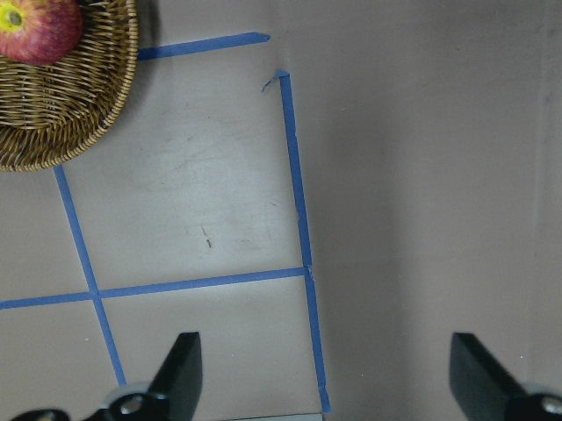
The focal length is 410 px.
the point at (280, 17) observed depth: 36 centimetres
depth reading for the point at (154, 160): 40 centimetres
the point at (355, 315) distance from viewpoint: 46 centimetres
